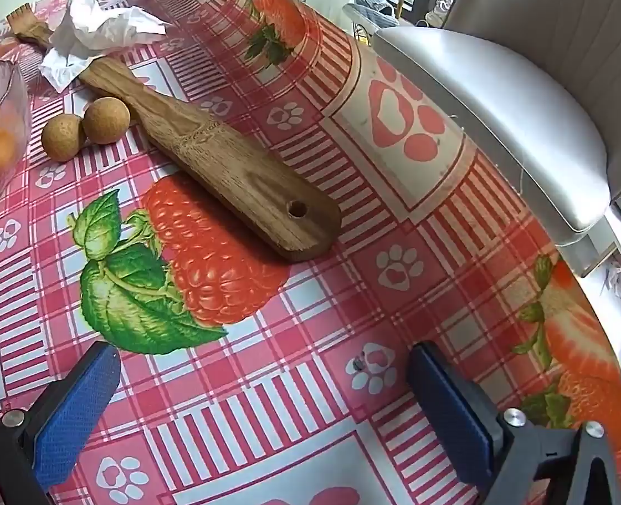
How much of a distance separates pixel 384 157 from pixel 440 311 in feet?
0.22

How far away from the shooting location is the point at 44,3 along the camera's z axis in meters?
0.26

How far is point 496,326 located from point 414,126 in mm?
84

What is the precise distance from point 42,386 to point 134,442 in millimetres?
43

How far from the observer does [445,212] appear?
0.414 feet

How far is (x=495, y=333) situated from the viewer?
0.11m

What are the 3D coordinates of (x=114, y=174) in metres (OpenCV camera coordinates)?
(-0.092, -0.038, 0.140)

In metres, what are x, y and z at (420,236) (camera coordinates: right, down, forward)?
(0.044, -0.006, 0.132)

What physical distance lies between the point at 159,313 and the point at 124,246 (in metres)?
0.03

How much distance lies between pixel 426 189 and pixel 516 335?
67mm

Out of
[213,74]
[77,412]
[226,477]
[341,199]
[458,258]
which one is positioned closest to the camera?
[77,412]

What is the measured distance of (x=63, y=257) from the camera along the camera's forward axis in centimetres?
11.7

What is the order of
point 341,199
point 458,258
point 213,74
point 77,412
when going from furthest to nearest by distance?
point 213,74, point 341,199, point 458,258, point 77,412

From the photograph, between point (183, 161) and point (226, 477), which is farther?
point (183, 161)

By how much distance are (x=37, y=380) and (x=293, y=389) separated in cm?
9.8

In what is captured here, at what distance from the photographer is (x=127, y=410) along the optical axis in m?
0.10

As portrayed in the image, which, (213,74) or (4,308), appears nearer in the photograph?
(4,308)

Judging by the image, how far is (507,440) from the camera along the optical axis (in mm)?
64

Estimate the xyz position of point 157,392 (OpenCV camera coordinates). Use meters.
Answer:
(-0.051, 0.048, 0.101)

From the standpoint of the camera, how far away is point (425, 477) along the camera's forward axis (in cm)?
9.9

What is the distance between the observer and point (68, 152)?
5.30 inches

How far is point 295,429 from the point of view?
103 millimetres

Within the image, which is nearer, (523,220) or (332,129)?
(523,220)
